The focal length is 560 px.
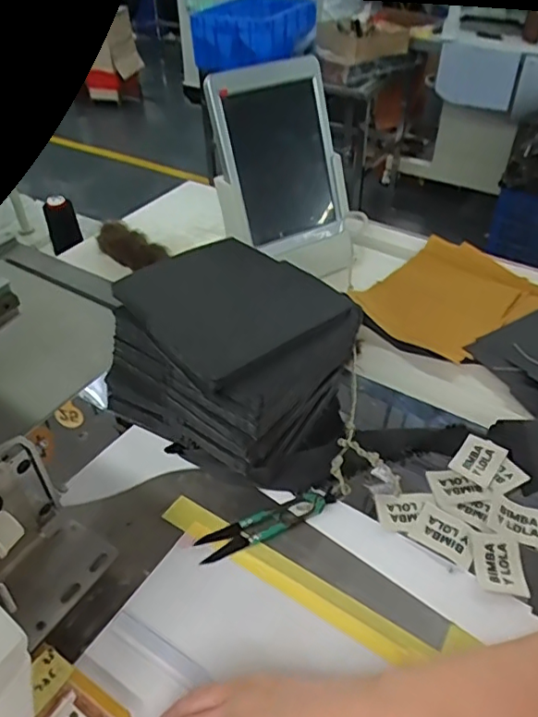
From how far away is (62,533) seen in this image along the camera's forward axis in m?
0.404

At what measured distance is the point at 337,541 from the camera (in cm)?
43.0

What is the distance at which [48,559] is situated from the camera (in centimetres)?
38.9

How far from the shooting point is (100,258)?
751mm

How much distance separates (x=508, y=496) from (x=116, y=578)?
31.5cm

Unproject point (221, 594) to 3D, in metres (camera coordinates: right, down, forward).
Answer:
(-0.034, 0.169, 0.403)

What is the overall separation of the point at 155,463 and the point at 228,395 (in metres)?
0.104

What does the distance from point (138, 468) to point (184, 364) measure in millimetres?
108

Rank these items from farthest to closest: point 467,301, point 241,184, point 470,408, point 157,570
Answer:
point 467,301 > point 241,184 > point 470,408 > point 157,570

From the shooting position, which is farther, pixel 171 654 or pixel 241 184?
pixel 241 184

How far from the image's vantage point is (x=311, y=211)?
67.9 centimetres

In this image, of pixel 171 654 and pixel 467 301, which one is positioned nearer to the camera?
pixel 171 654

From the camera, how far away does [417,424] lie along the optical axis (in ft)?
1.695

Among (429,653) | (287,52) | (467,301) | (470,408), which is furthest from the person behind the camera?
(287,52)

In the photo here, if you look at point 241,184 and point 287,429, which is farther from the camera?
point 241,184

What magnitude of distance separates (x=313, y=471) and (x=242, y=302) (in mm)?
154

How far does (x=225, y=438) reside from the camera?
0.444 metres

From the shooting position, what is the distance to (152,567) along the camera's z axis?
417 millimetres

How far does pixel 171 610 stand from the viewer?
1.291 feet

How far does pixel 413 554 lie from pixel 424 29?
6.025ft

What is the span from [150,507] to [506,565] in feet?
0.902

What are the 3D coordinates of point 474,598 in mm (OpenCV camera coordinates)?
(147, 171, 402)

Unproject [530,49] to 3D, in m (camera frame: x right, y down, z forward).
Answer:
(0.724, -0.857, 1.561)
